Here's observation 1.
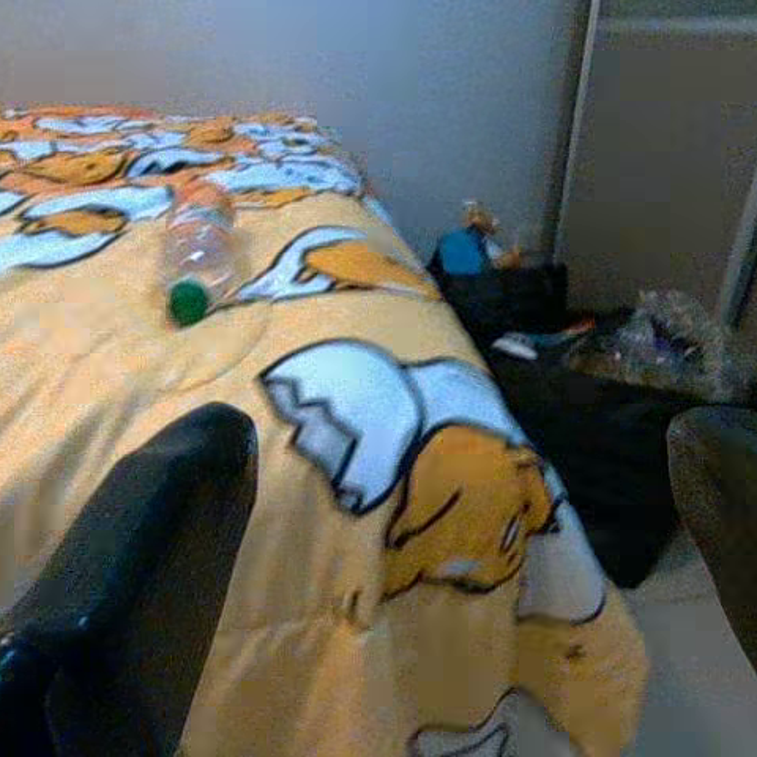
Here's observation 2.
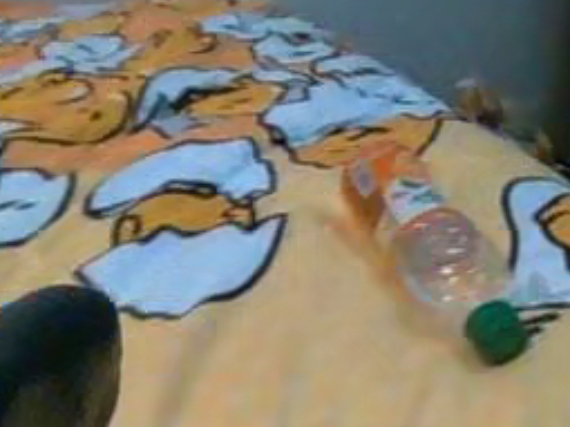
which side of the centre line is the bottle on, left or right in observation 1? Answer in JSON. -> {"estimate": "left"}
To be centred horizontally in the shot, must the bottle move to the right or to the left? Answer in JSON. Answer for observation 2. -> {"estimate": "left"}
